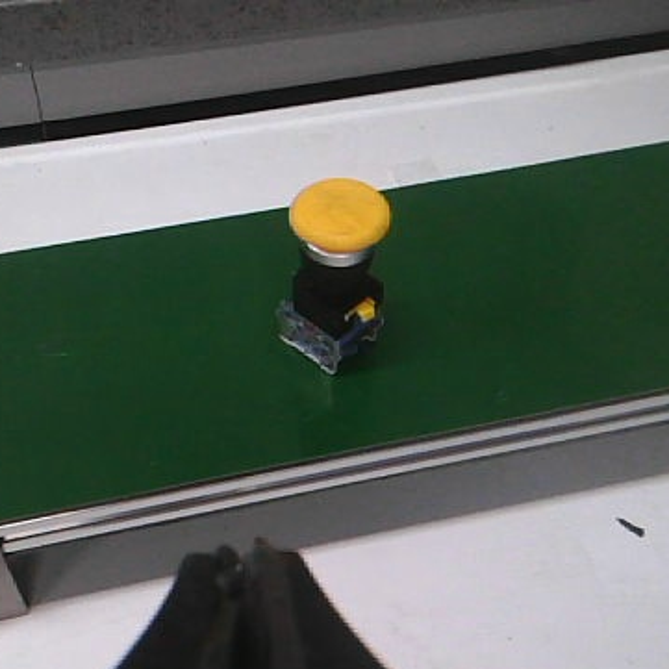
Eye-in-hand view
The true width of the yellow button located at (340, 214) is 4 centimeters.
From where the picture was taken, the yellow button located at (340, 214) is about 34 centimeters away.
